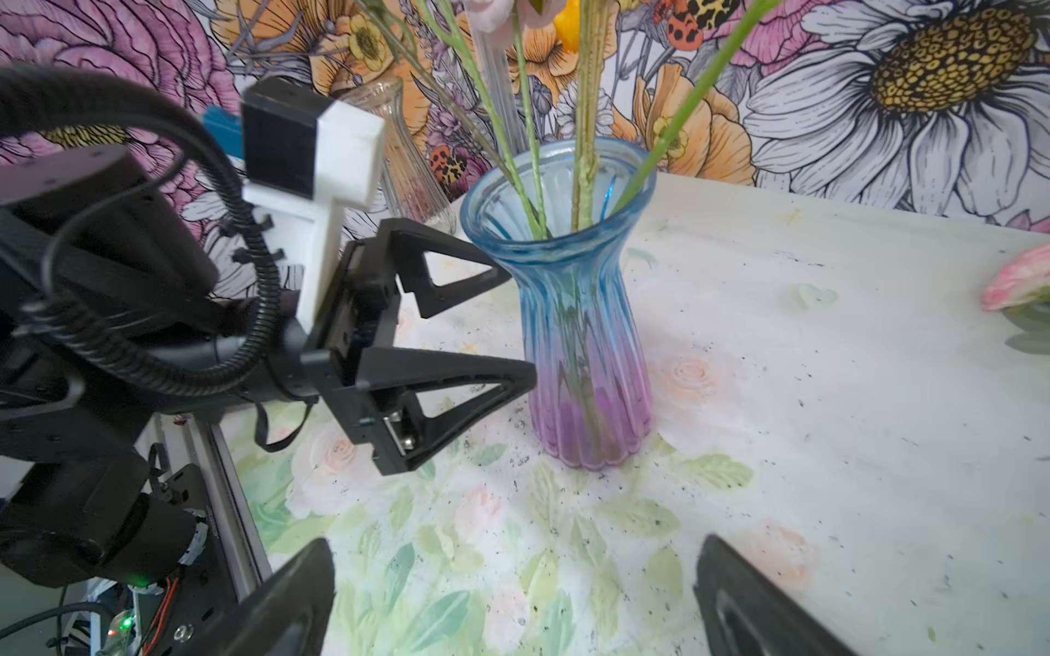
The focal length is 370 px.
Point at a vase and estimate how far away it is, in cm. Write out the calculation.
Location: (592, 394)
Endpoints: (554, 455), (558, 142)
Apparent size = √((558 - 554)² + (455 - 142)²) = 313 px
Physical size ≈ 22.3 cm
Distance = focal length · physical size / apparent size = 370 · 22.3 / 313 = 26.4 cm
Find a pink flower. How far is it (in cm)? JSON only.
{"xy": [778, 39], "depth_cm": 42.7}
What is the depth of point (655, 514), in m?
0.285
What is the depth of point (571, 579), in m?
0.271
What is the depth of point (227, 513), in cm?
38.6
